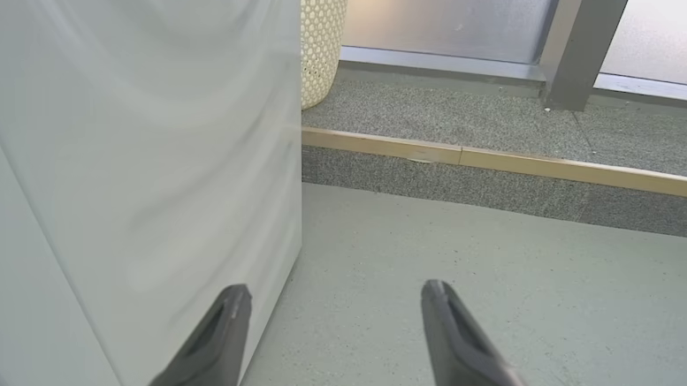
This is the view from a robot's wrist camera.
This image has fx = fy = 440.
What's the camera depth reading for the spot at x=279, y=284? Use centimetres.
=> 65.0 cm.
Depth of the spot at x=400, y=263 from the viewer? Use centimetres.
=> 75.8 cm.
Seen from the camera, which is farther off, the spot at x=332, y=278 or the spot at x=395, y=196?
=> The spot at x=395, y=196.
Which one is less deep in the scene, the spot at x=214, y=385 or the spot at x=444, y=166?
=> The spot at x=214, y=385.
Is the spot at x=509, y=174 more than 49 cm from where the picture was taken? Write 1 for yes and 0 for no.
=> 1
